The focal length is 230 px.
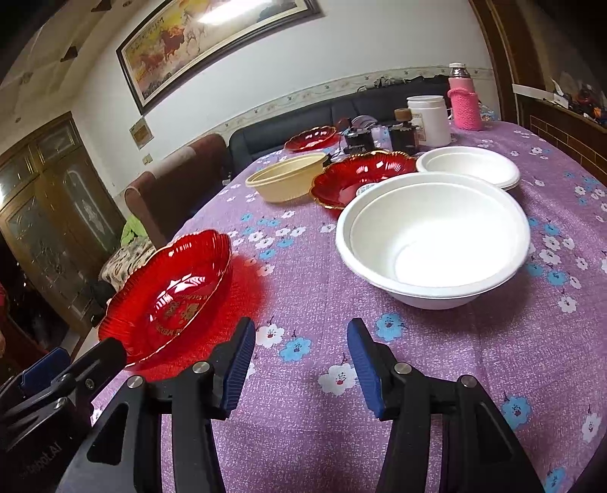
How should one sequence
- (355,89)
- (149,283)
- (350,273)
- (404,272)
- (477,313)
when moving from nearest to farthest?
1. (477,313)
2. (404,272)
3. (350,273)
4. (149,283)
5. (355,89)

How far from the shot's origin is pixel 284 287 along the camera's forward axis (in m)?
0.224

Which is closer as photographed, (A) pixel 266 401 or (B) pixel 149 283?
(A) pixel 266 401

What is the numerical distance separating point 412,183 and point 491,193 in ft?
0.262

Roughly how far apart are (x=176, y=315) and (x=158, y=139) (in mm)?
2422

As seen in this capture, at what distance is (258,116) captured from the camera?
1.569 m

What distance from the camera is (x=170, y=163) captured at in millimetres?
1240

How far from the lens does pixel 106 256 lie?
90.62 inches

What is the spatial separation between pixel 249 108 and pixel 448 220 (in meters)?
1.868

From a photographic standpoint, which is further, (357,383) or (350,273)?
(350,273)

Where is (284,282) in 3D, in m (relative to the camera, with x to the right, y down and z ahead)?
(-0.015, 0.020, 0.230)

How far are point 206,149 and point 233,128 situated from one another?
1.105ft

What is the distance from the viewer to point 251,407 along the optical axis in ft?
0.448

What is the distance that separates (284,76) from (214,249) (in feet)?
5.592

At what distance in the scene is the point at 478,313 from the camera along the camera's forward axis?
129 mm

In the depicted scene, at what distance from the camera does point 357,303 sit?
0.591ft

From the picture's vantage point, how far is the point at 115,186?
2345mm

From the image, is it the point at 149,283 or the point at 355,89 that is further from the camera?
the point at 355,89

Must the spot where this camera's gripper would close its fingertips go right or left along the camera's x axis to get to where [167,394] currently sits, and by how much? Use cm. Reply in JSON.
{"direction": "left", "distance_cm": 4.8}

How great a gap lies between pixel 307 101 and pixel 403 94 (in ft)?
2.313

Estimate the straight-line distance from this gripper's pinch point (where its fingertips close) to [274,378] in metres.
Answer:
0.055

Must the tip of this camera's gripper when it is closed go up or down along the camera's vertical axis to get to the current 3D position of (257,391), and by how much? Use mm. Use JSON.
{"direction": "down", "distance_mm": 56}

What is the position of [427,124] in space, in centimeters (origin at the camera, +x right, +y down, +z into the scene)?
(25.1, -26.9, 34.9)

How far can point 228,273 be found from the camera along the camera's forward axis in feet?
0.663

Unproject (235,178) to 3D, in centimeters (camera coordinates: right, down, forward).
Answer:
(-18.6, -24.1, 63.0)

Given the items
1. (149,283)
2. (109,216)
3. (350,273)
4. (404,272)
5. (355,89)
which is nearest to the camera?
(404,272)

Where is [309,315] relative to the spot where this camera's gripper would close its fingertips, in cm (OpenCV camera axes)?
(0.7, 0.8, 5.8)
